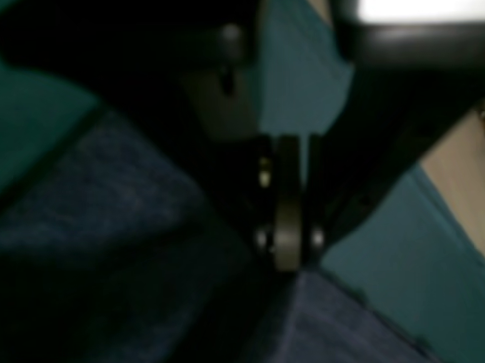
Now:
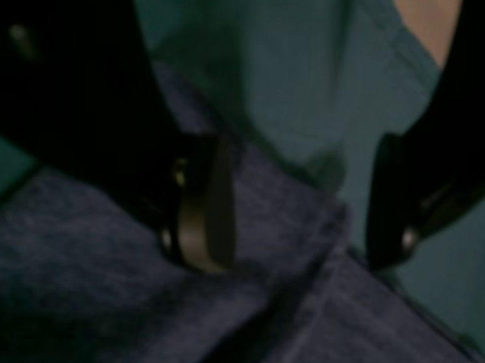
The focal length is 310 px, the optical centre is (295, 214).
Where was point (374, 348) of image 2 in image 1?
[354, 360]
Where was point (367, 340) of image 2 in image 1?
[348, 354]
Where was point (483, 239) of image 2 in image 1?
[423, 252]
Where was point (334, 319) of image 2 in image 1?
[321, 339]
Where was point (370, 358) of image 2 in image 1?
out of view
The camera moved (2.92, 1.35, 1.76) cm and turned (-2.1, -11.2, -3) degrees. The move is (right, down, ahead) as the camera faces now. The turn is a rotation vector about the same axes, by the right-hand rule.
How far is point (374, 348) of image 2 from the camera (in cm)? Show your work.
Match in image 1: (354, 360)
Lens distortion: too large to triangulate
Depth by eye ≈ 18.8 cm
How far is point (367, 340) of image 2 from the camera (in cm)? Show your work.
Match in image 1: (348, 354)
Lens distortion: too large to triangulate
Depth by eye ≈ 18.6 cm
